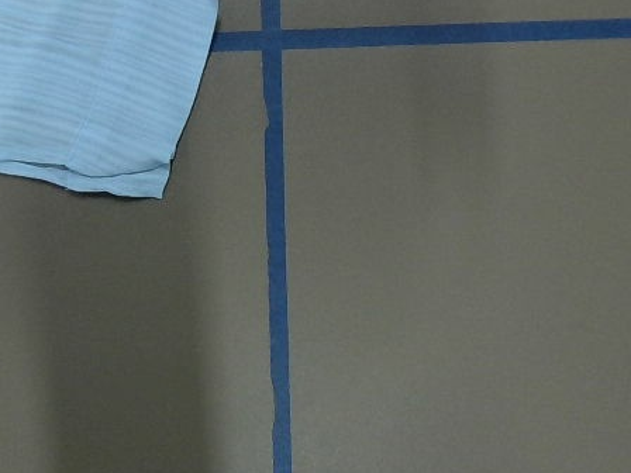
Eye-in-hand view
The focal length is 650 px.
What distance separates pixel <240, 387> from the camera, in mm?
346 mm, roughly.
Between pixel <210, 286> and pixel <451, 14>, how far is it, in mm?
Estimated: 188 mm.
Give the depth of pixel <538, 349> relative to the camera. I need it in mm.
It's 348 mm away.
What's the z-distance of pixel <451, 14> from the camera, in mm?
Looks like 338 mm.
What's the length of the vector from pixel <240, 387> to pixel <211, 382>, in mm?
roughly 15 mm
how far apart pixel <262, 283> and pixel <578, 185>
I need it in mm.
Roughly 173 mm.
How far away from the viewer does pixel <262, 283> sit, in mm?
I'd estimate 343 mm.
